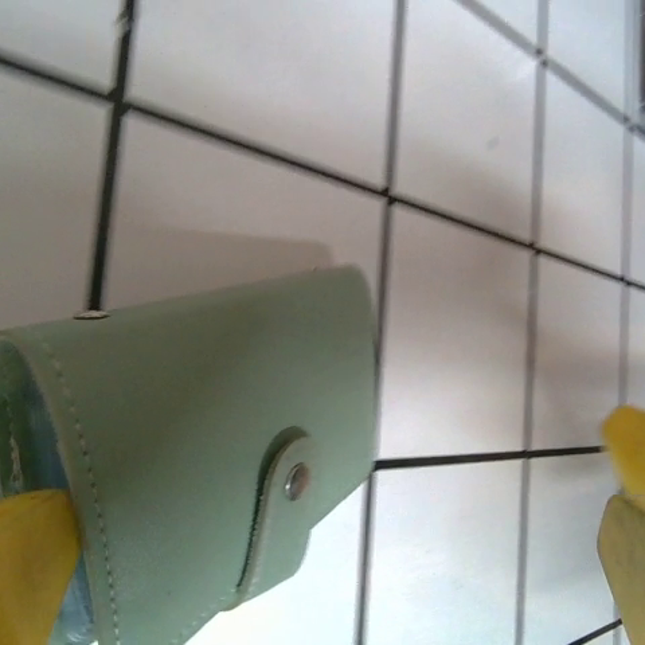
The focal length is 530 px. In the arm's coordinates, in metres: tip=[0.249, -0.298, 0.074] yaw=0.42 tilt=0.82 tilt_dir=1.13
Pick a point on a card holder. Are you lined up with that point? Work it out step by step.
Card holder: at (192, 436)
Spot straight below the gripper: (242, 480)
Offset right in the image ≈ -0.013 m
Offset up in the image ≈ 0.011 m
Image right, in the arm's axes = (cos(yaw), sin(yaw)) = (cos(0.42), sin(0.42)) = (0.913, 0.408)
Image up, in the arm's axes = (-sin(yaw), cos(yaw)) = (-0.408, 0.913)
Move = offset right × image right + offset up × image up = -0.013 × (0.913, 0.408) + 0.011 × (-0.408, 0.913) = (-0.016, 0.005) m
Target = tip + move = (0.249, -0.298) + (-0.016, 0.005) = (0.233, -0.293) m
Distance to move = √((-0.016)² + 0.005²) = 0.017 m
Lined up (within 0.02 m)? 0.017 < 0.02, so yes
